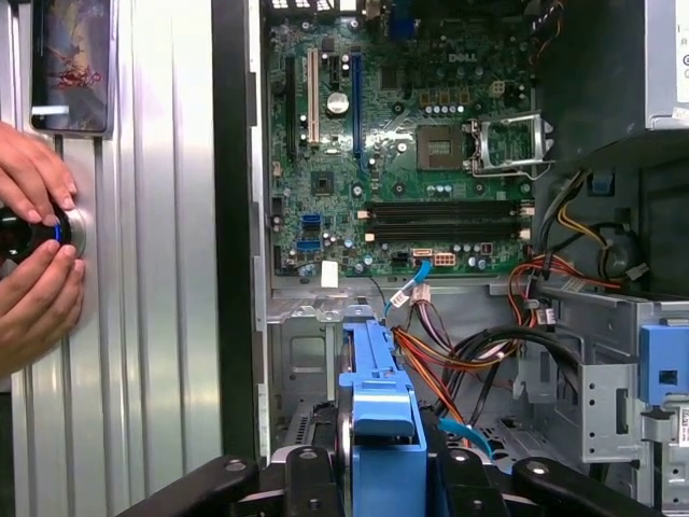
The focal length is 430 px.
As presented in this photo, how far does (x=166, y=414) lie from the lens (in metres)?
0.42

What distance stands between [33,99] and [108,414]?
0.32 metres

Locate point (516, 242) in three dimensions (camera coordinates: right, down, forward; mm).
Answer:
(161, -20, 399)

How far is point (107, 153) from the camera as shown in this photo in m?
0.42

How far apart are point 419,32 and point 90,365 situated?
0.46m

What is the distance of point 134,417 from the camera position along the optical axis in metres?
0.42

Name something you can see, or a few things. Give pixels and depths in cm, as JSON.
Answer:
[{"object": "dark knob", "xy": [32, 232], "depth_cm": 37.3}]

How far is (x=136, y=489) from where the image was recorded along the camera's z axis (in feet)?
1.40

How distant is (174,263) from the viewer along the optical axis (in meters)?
0.42

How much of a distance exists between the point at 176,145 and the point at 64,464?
0.34 metres

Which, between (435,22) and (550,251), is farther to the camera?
(435,22)

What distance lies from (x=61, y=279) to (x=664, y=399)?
0.48 meters

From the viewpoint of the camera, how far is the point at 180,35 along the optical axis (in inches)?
16.33

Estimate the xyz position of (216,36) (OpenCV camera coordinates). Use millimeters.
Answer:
(-73, -131, 243)

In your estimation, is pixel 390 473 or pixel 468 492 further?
pixel 390 473

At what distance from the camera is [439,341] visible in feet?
1.25

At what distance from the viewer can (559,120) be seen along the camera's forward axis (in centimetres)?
36.0

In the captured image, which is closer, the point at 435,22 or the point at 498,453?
the point at 498,453
